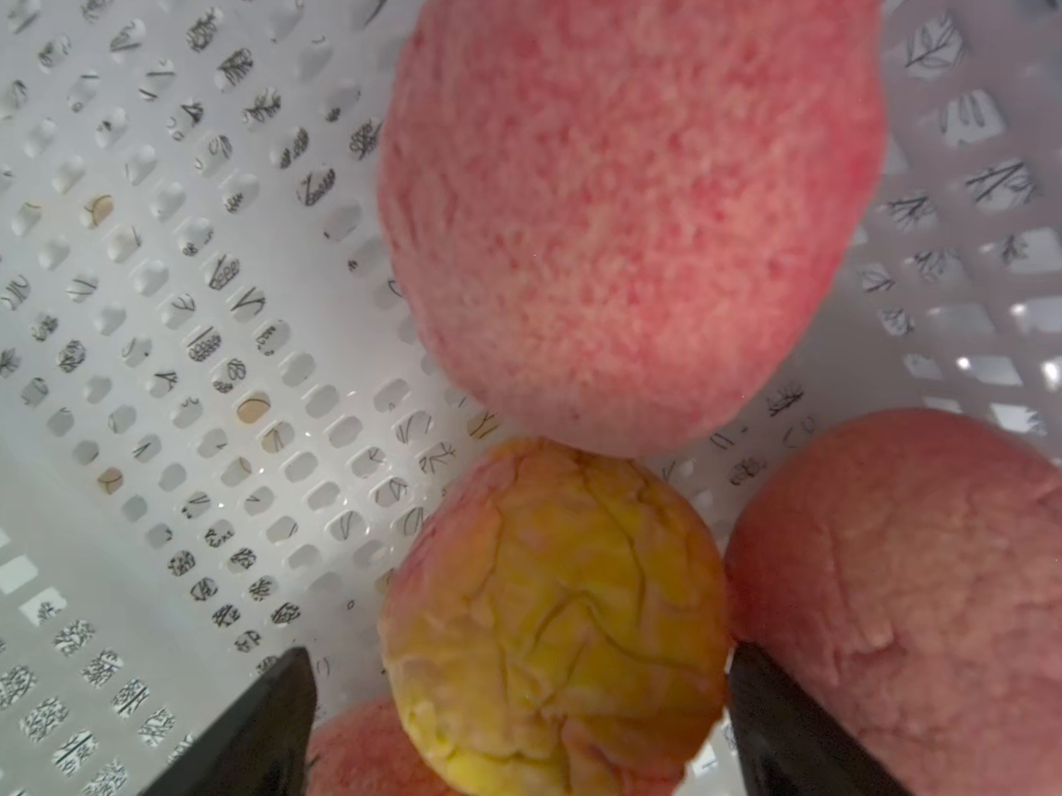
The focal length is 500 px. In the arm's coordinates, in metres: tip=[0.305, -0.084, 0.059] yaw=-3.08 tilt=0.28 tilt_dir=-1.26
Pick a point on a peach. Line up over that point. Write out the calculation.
Peach: at (561, 617)
Going straight down, the gripper lands at: (518, 674)
Offset right in the image ≈ 0.007 m
Offset up in the image ≈ 0.018 m
Image right, in the arm's axes = (cos(yaw), sin(yaw)) = (cos(-3.08), sin(-3.08)) = (-0.998, -0.062)
Image up, in the arm's axes = (-sin(yaw), cos(yaw)) = (0.062, -0.998)
Move = offset right × image right + offset up × image up = 0.007 × (-0.998, -0.062) + 0.018 × (0.062, -0.998) = (-0.006, -0.018) m
New position = tip + move = (0.305, -0.084) + (-0.006, -0.018) = (0.299, -0.102) m
Distance to move = √((-0.006)² + (-0.018)²) = 0.019 m
Lined up before moving (within 0.02 m)? 0.019 < 0.02, so yes
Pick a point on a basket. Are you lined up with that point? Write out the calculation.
Basket: at (23, 324)
Going straight down, the gripper lands at: (518, 674)
Offset right in the image ≈ -0.136 m
Offset up in the image ≈ 0.056 m
Image right, in the arm's axes = (cos(yaw), sin(yaw)) = (cos(-3.08), sin(-3.08)) = (-0.998, -0.062)
Image up, in the arm's axes = (-sin(yaw), cos(yaw)) = (0.062, -0.998)
Move = offset right × image right + offset up × image up = -0.136 × (-0.998, -0.062) + 0.056 × (0.062, -0.998) = (0.139, -0.047) m
New position = tip + move = (0.305, -0.084) + (0.139, -0.047) = (0.444, -0.131) m
Distance to move = √(0.139² + (-0.047)²) = 0.147 m
Lined up (within 0.02 m)? 0.147 ≥ 0.02, so no
